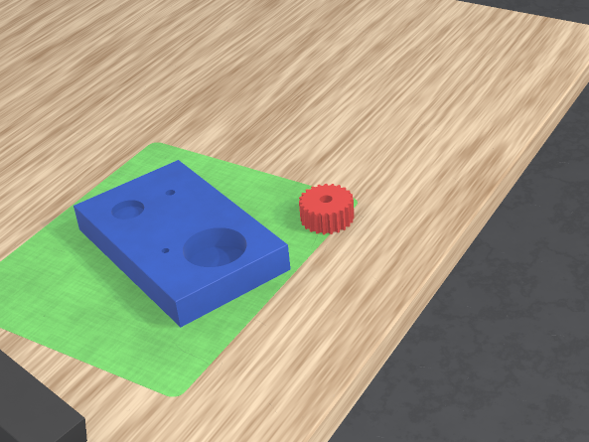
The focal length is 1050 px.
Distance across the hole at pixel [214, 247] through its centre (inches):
2.1
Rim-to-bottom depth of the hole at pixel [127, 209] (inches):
0.3
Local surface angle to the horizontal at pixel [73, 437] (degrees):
78
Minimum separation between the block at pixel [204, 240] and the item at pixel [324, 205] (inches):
1.7
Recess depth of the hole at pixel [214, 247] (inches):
0.8
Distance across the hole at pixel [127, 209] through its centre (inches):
1.1
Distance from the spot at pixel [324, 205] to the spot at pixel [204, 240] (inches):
4.3
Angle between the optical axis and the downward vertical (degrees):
54
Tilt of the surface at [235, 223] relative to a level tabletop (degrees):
1
